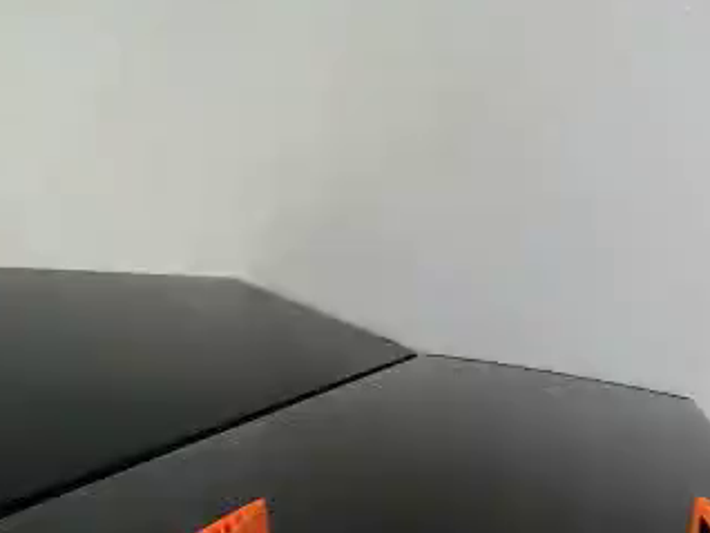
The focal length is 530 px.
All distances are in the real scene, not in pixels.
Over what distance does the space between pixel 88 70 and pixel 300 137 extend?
0.462 m

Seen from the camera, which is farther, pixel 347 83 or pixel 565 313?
pixel 347 83

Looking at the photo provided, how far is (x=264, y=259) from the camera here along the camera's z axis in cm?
109.8

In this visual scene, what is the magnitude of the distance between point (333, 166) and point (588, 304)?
0.512m

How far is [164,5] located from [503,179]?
0.707m

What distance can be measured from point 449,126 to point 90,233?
30.17 inches

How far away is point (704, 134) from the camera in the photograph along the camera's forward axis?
2.610 feet

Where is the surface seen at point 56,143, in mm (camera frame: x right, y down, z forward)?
(-572, -223, 1289)

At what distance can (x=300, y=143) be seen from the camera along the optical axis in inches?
42.34

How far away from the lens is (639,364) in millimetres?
804

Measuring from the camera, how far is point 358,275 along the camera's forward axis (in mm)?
1020

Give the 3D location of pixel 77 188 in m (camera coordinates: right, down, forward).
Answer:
(-0.537, -0.137, 1.271)

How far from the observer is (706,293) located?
2.536 feet

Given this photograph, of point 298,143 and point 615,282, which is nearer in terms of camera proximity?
point 615,282

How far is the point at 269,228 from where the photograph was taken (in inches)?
43.17

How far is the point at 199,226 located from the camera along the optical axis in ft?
3.792
